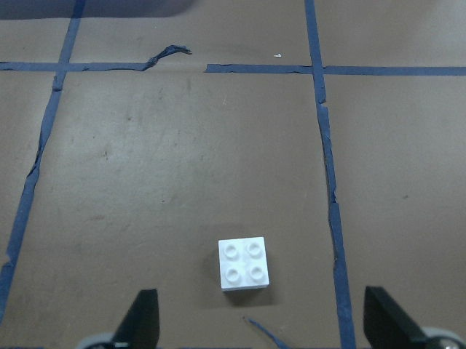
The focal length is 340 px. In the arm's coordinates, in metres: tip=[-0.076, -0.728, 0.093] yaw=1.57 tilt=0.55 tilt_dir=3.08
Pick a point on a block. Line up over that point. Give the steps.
Block: pixel (242, 256)
Where the gripper would land: (248, 307)
Offset right in the picture ≈ -0.004 m
Offset up in the picture ≈ 0.031 m
Picture right, in the arm's axes = (cos(yaw), sin(yaw)) = (cos(1.57), sin(1.57)) = (0.001, 1.000)
Picture up, in the arm's axes = (-sin(yaw), cos(yaw)) = (-1.000, 0.001)
Move = offset right × picture right + offset up × picture up = -0.004 × (0.001, 1.000) + 0.031 × (-1.000, 0.001) = (-0.031, -0.004) m
New position = tip + move = (-0.076, -0.728) + (-0.031, -0.004) = (-0.107, -0.732) m
Length of the move = √((-0.031)² + (-0.004)²) = 0.031 m
Lined up already (within 0.02 m)? 0.031 ≥ 0.02, so no
